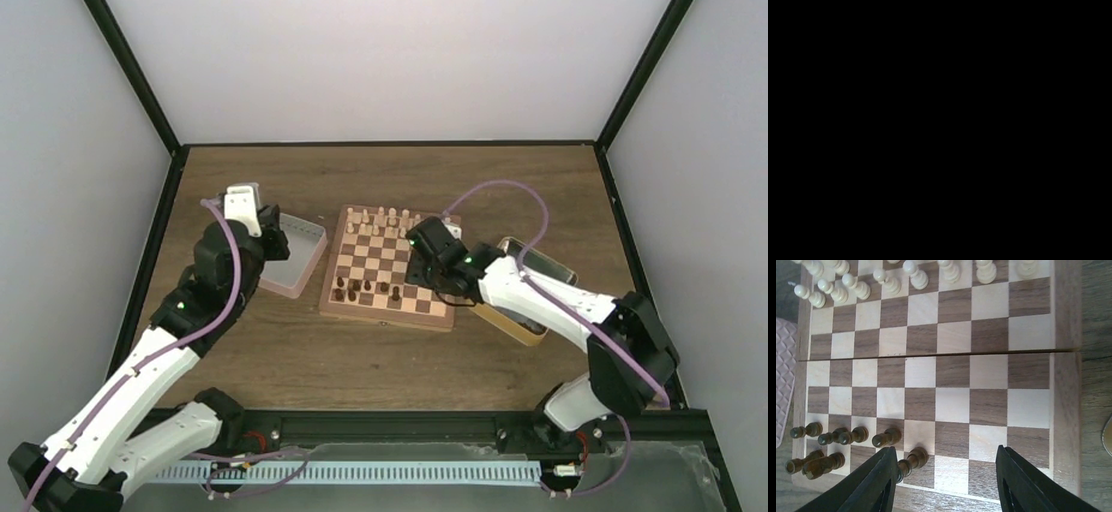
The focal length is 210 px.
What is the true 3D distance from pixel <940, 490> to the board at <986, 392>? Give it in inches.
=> 3.8
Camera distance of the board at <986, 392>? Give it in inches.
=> 6.7
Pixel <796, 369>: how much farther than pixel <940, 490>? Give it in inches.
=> 2.3
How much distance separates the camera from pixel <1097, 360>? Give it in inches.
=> 6.6
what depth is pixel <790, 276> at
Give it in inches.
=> 11.2
